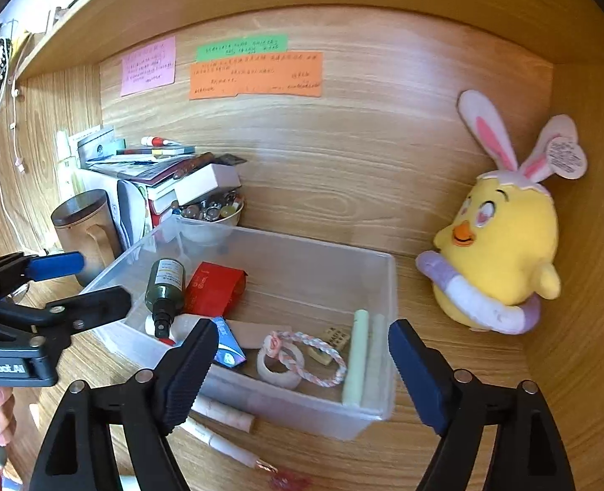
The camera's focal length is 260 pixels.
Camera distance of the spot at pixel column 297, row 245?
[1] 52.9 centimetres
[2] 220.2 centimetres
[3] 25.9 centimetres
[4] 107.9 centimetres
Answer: [3] 25.9 centimetres
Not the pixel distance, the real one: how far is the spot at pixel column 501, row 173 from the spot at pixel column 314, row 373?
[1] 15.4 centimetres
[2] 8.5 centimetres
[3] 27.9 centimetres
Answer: [3] 27.9 centimetres
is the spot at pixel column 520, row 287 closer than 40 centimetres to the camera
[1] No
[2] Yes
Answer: [2] Yes
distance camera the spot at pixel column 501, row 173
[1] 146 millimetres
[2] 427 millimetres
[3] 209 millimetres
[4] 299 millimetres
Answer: [3] 209 millimetres
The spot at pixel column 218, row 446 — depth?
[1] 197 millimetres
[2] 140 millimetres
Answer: [2] 140 millimetres
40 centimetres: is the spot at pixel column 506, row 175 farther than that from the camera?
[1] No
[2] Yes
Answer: [1] No
